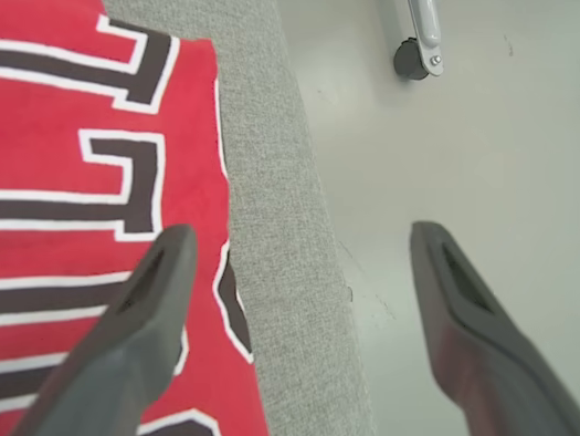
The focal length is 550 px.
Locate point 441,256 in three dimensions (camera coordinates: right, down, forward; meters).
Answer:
(0.026, 0.007, 0.096)

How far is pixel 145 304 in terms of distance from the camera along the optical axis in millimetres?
88

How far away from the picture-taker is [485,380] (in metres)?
0.075

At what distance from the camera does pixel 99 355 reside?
0.256 feet

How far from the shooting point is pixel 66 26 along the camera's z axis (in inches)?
6.13

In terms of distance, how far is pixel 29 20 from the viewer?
0.149 metres

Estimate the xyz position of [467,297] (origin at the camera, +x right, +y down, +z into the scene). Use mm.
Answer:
(28, 13, 88)

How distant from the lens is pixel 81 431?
68mm

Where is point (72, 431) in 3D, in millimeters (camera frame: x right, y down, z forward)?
(-27, 26, 67)

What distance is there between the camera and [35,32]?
5.91 inches

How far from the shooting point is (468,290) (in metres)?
0.089

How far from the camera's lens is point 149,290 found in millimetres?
92
